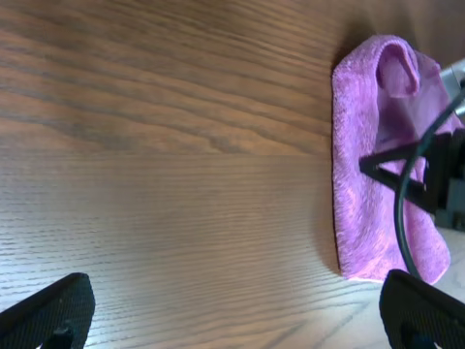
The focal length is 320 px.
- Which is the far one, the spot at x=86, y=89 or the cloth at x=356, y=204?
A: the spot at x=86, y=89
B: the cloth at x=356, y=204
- B
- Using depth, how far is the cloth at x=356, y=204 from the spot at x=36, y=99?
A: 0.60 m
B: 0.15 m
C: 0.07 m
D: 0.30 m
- D
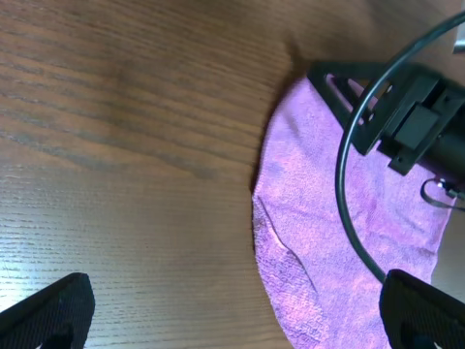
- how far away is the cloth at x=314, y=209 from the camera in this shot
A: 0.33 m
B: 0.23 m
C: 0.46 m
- A
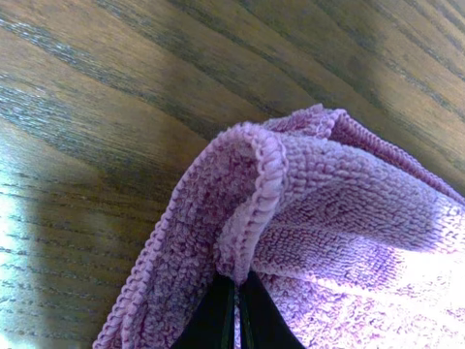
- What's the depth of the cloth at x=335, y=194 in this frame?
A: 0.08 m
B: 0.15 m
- A
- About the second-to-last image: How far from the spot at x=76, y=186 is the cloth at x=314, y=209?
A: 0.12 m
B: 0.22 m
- B
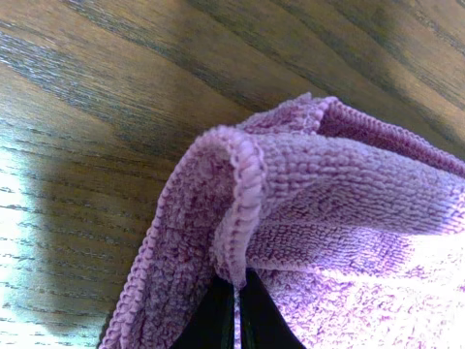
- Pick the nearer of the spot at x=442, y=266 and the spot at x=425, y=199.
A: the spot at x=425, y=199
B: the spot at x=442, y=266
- A
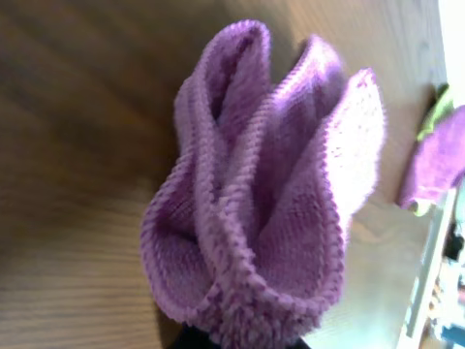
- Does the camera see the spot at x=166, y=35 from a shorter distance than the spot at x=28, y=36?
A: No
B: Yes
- A
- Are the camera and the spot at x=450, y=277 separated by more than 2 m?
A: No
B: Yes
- A
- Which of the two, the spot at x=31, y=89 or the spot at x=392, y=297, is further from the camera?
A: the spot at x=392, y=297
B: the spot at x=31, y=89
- A
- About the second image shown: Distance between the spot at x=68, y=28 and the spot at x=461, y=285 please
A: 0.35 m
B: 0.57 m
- B
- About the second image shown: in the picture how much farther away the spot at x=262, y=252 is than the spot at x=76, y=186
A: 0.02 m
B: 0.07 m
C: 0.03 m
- B
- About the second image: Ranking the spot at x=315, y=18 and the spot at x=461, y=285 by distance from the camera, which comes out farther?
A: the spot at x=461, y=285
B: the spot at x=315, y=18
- A
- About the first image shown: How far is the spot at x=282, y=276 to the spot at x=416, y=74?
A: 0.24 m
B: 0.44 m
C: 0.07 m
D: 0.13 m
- A
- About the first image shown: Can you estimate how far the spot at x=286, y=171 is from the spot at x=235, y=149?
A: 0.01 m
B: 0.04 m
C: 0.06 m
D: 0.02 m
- C
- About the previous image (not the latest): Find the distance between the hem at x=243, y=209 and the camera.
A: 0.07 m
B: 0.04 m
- A
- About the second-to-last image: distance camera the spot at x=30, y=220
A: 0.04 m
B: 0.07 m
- B
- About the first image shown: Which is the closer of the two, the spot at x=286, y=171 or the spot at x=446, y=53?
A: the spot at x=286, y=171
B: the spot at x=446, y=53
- A
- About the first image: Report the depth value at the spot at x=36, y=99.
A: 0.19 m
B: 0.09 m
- A
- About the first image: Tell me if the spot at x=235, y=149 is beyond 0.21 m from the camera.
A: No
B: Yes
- B
